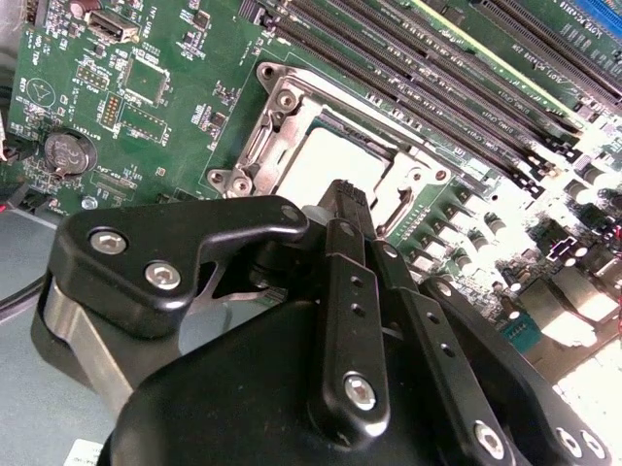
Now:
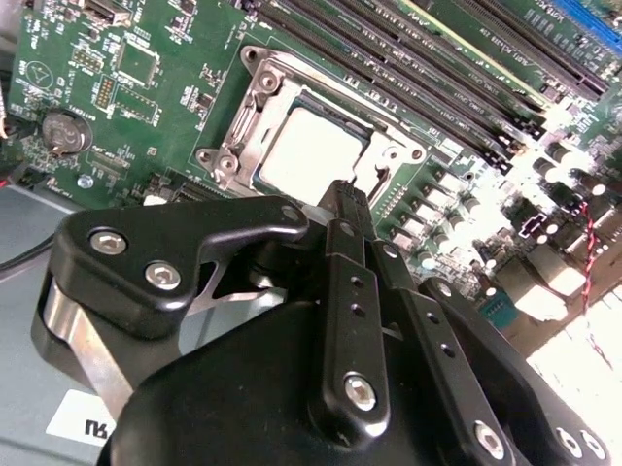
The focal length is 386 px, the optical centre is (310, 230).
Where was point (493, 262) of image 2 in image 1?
[517, 285]
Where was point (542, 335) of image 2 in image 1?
[569, 361]
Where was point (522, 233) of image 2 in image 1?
[550, 256]
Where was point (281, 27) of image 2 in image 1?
[300, 43]
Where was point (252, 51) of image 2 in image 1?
[269, 68]
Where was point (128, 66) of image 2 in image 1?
[136, 83]
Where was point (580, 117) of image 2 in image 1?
[615, 137]
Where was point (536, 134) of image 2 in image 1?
[570, 156]
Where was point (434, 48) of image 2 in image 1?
[463, 65]
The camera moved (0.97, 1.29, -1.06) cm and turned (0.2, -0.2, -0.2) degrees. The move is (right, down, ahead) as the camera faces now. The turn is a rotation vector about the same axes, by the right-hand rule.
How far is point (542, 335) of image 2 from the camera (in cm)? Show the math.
Same point in image 1: (569, 361)
Lens distortion: small
Corrected for the turn = (569, 361) rotated by (-0.2, 0.2, 0.2) degrees = (571, 364)
Parallax in x = 571 − 542 = 29 px
Pixels from centre = 571 − 310 = 261 px
Depth = (focal length × move right − pixels from centre × move ahead) ÷ parallax = (386 × 0.97 − 261 × (-1.06)) ÷ 29 = (374.42 − (-276.66)) ÷ 29 = 651.08 ÷ 29 = 22.5 cm
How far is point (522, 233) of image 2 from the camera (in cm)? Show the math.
Same point in image 1: (550, 256)
Lens distortion: small
Corrected for the turn = (550, 256) rotated by (-0.2, 0.2, 0.2) degrees = (552, 258)
Parallax in x = 552 − 522 = 30 px
Pixels from centre = 552 − 310 = 242 px
Depth = (focal length × move right − pixels from centre × move ahead) ÷ parallax = (386 × 0.97 − 242 × (-1.06)) ÷ 30 = (374.42 − (-256.52)) ÷ 30 = 630.94 ÷ 30 = 21.0 cm
